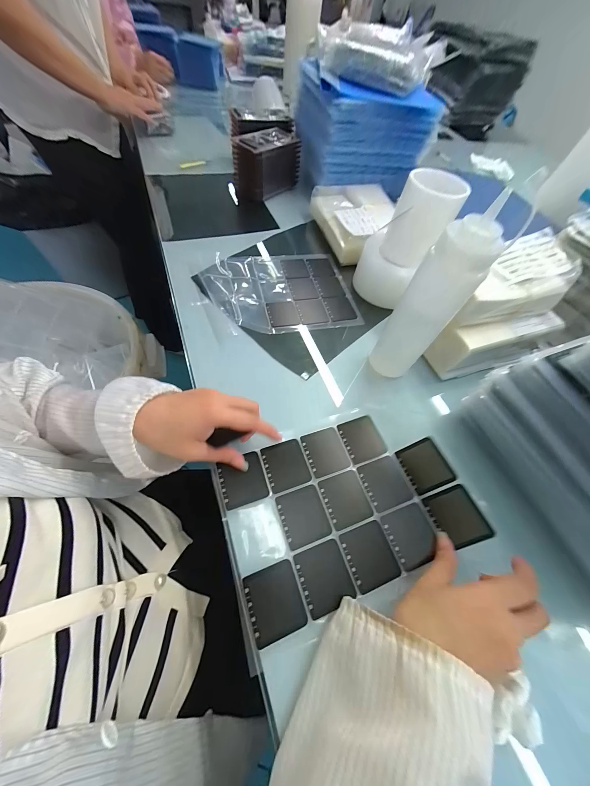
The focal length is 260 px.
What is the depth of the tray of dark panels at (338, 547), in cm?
29.1
